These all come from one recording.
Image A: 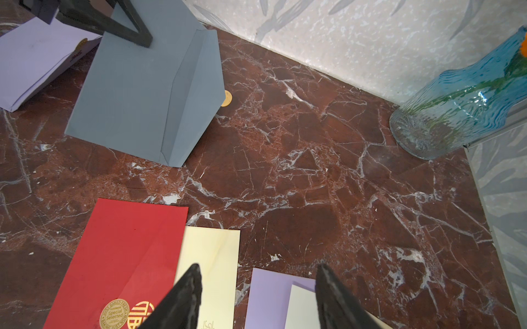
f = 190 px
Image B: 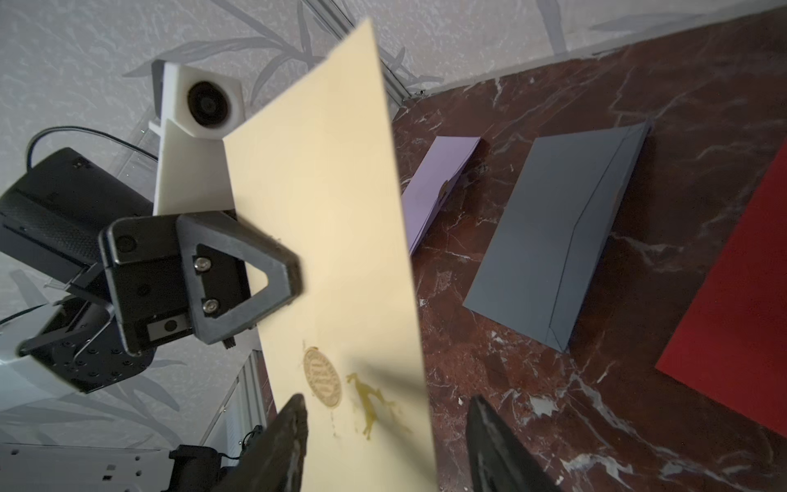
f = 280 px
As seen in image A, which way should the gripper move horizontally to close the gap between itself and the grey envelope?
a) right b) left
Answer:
b) left
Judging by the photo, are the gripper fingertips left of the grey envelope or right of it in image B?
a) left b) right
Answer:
a) left
